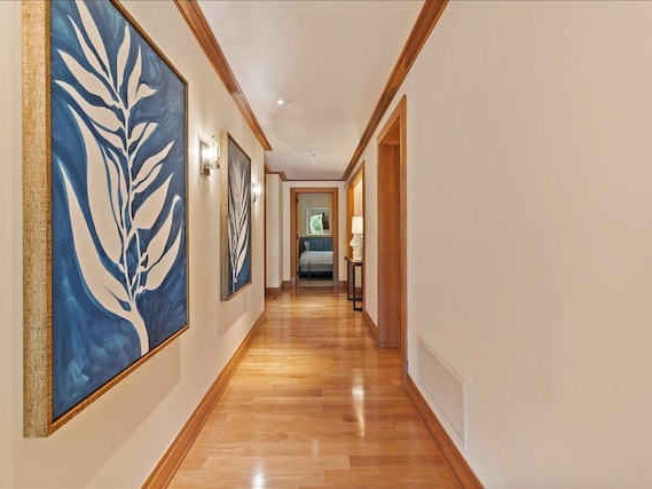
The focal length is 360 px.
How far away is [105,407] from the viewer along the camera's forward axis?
1247 mm

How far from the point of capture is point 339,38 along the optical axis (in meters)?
2.45

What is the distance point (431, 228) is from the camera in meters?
2.25

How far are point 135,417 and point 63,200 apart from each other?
37.6 inches

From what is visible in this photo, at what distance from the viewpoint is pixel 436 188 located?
218 centimetres

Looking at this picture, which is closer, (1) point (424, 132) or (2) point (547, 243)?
(2) point (547, 243)

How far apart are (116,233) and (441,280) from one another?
1.64 m

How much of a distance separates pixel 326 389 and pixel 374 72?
2.59 m

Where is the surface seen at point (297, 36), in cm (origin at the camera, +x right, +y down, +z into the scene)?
(-19, -139, 241)

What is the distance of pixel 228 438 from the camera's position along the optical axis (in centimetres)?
216

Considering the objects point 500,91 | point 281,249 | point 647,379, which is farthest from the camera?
point 281,249

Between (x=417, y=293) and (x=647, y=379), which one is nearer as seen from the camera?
(x=647, y=379)

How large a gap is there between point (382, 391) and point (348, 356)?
83cm

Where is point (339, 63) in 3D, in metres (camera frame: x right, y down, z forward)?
(0.10, -1.41, 2.81)

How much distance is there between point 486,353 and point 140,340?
1.42 metres

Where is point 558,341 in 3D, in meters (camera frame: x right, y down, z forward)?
(0.68, 0.29, 1.08)

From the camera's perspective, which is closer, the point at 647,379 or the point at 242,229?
the point at 647,379

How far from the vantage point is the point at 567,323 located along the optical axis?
1043 mm

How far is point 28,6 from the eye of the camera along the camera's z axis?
0.89 metres

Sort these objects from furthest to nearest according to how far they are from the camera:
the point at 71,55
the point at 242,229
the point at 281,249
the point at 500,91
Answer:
the point at 281,249, the point at 242,229, the point at 500,91, the point at 71,55

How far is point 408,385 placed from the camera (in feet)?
9.05

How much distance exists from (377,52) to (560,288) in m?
2.21

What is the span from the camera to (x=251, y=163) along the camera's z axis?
4.13 meters
